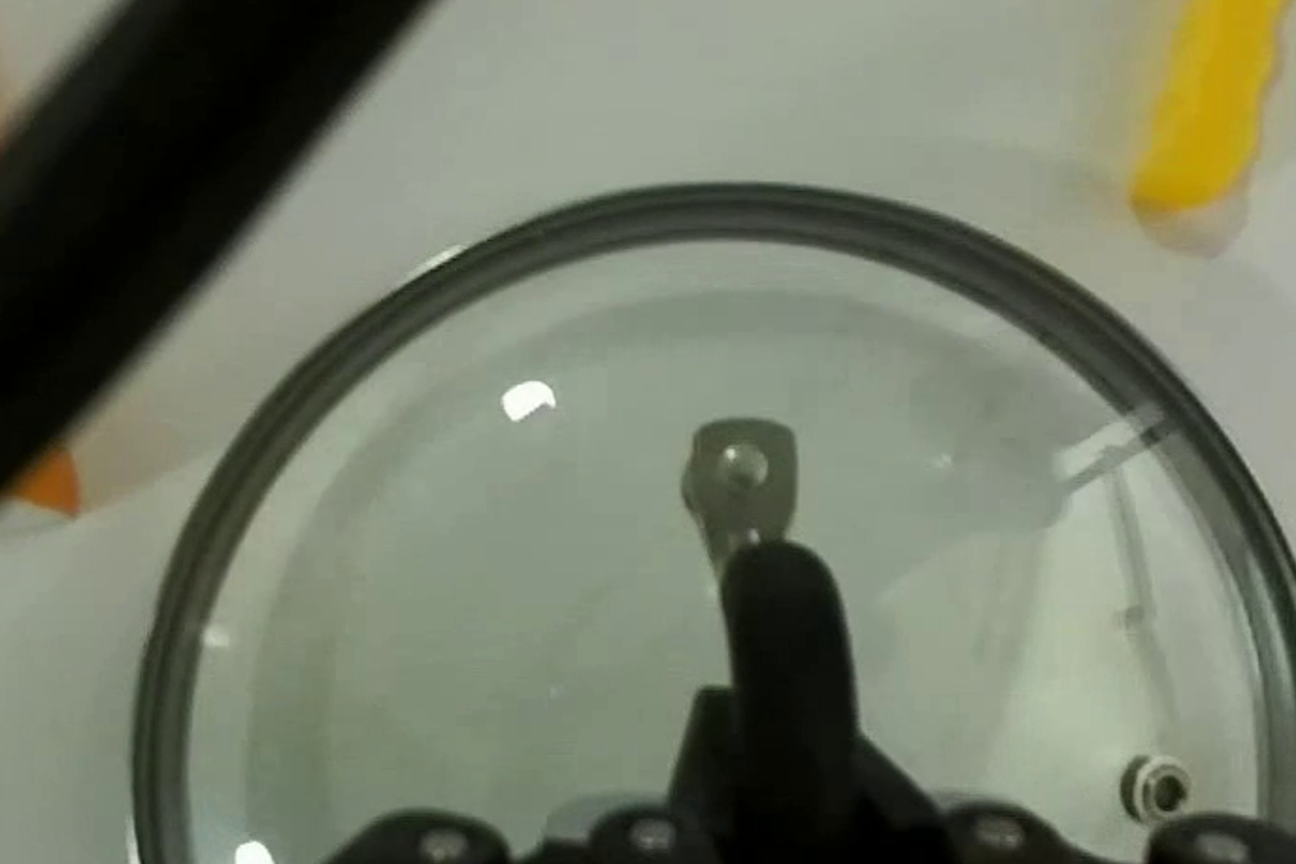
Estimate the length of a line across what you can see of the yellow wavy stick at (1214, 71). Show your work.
Actual size ≈ 1.4 cm
Endpoints: (1170, 60), (1265, 85)
Size in the image = √((1265 - 1170)² + (85 - 60)²) = 98 px
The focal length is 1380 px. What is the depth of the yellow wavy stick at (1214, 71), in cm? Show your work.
Distance from the camera = focal length · actual size / size in the image = 1380 · 1.4 / 98 = 19.7 cm
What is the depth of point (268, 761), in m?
0.211
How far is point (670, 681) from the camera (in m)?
0.208
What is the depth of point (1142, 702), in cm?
20.5
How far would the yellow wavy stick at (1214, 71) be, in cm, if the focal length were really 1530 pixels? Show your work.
Distance from the camera = focal length · actual size / size in the image = 1530 · 1.4 / 98 = 21.9 cm
